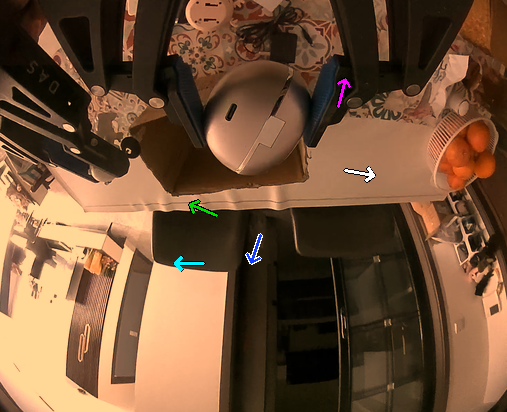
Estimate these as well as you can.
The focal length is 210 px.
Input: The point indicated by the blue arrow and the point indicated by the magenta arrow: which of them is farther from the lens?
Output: the point indicated by the blue arrow
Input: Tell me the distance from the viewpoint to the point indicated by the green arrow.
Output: around 62.2 cm
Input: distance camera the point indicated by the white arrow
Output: around 49.4 cm
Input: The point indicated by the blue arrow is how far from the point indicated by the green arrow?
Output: around 108.7 cm
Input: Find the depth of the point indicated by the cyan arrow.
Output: around 76.0 cm
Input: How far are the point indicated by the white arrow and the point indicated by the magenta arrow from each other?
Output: around 51.6 cm
